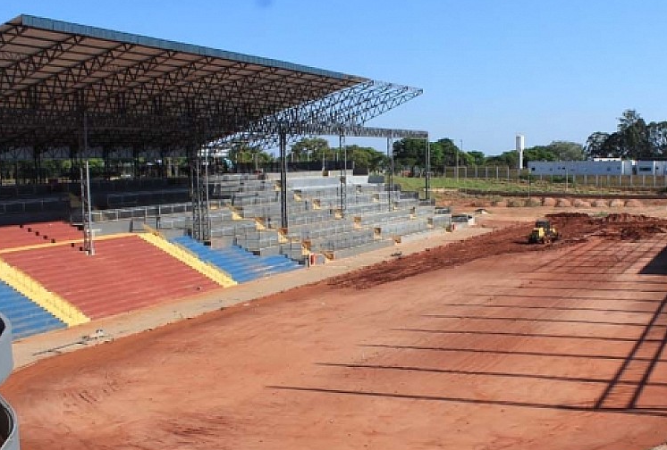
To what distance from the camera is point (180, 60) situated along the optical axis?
41781 millimetres

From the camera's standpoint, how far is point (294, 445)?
18.8 metres

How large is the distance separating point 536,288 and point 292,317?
12531mm

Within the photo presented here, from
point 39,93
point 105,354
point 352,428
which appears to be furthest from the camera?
point 39,93

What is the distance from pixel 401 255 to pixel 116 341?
27026mm

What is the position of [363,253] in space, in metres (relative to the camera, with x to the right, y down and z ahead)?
(2.06, 1.93, 55.94)

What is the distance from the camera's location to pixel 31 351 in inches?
1171

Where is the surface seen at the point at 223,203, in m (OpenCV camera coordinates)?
(-7.15, -1.40, 54.96)

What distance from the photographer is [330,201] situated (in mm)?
64186

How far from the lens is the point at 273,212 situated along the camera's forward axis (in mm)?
55872

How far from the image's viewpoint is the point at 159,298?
3880 centimetres

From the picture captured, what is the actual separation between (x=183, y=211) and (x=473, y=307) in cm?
2111

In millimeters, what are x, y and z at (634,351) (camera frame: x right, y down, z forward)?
(9969, 4179, 26115)

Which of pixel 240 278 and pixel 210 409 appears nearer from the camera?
pixel 210 409

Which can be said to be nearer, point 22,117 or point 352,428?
point 352,428

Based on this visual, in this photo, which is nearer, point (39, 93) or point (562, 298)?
point (562, 298)

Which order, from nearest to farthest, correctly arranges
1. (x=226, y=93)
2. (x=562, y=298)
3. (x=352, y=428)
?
(x=352, y=428), (x=562, y=298), (x=226, y=93)

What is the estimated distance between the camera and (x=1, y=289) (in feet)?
113

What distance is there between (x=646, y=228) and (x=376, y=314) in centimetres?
4021

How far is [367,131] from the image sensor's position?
2435 inches

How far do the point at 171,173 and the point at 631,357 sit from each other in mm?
61920

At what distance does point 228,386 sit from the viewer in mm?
24206

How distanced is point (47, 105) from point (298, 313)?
2247 cm
